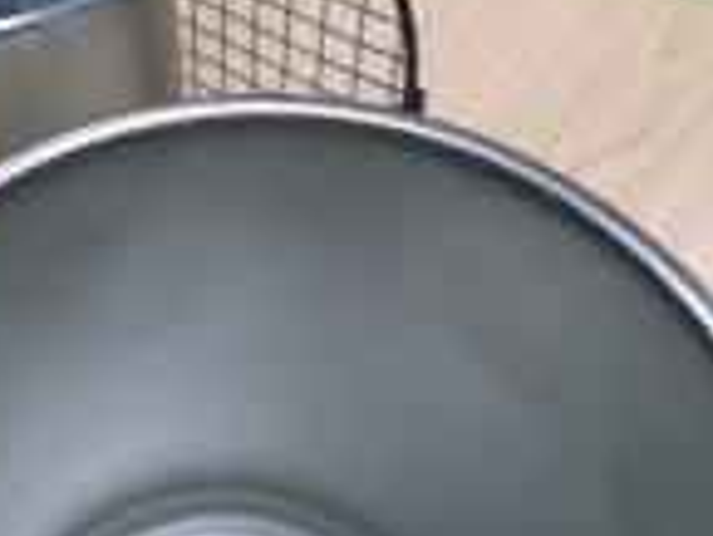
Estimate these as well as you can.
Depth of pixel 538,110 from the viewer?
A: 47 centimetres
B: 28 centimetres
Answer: A
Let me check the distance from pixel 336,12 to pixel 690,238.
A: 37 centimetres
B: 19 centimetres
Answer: B
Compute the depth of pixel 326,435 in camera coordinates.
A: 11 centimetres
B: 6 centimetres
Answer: A
